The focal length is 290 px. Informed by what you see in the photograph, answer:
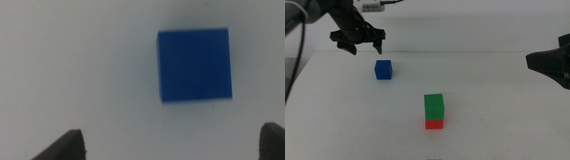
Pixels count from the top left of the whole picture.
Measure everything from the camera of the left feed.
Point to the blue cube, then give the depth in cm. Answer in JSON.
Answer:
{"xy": [194, 64], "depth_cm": 19.9}

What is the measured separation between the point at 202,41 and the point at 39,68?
0.142 metres

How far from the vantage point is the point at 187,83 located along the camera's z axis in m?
0.199

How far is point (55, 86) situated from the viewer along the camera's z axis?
0.254 m

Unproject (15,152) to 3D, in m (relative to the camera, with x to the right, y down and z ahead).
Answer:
(-0.106, 0.061, 0.254)

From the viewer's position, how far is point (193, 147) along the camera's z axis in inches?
9.80

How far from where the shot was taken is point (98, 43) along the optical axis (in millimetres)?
253

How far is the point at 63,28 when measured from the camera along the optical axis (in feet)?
0.833

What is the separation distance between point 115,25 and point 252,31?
12.2cm

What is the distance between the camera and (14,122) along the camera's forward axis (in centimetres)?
25.5

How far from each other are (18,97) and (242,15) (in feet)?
0.678

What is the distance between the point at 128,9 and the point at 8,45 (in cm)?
10.6

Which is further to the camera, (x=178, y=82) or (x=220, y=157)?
(x=220, y=157)

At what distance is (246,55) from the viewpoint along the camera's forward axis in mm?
248

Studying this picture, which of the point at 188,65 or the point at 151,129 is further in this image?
the point at 151,129

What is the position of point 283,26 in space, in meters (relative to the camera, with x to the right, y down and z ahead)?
(0.126, -0.048, 0.247)

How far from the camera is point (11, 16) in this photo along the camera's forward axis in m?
0.256
